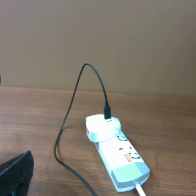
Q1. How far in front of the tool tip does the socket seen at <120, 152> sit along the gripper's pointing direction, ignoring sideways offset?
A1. About 18.6 centimetres along the axis.

